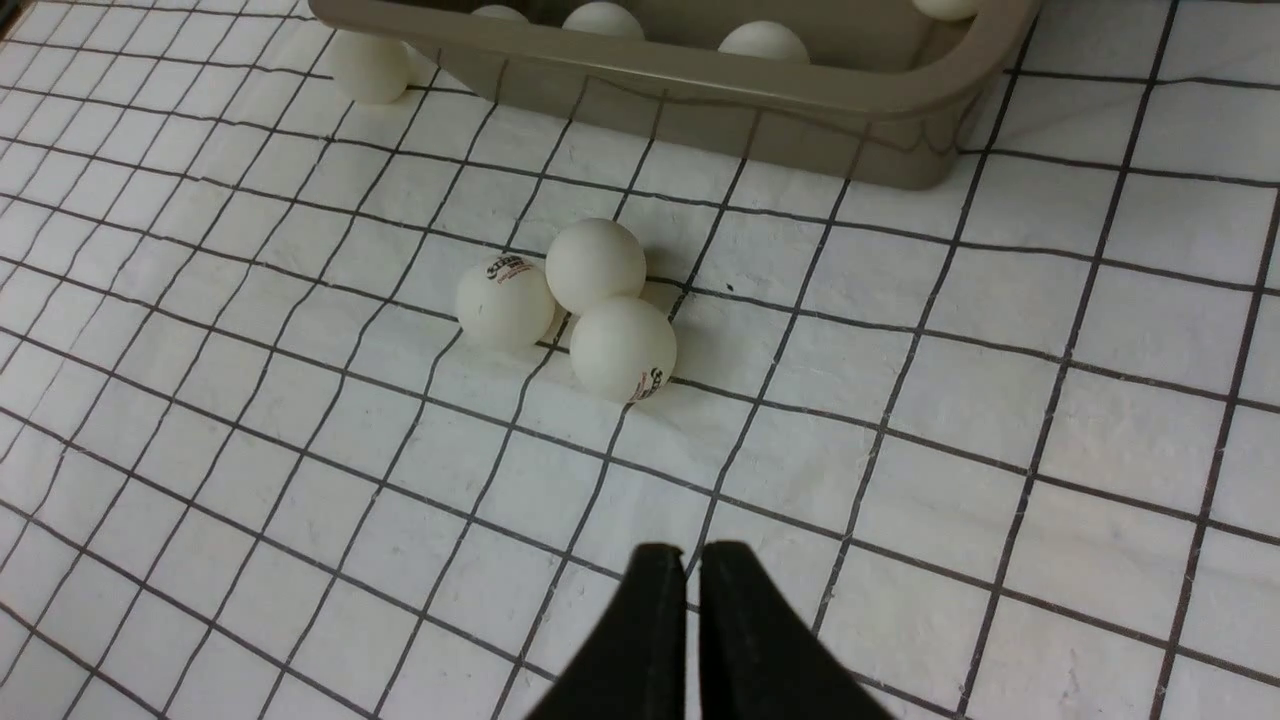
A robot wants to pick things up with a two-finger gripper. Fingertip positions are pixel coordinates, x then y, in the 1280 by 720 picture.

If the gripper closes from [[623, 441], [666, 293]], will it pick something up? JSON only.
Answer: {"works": true}

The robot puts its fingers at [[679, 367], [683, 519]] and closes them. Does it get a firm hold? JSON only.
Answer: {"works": false, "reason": "finger_hits_object"}

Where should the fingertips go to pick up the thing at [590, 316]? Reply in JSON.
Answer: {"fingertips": [[573, 415], [695, 311]]}

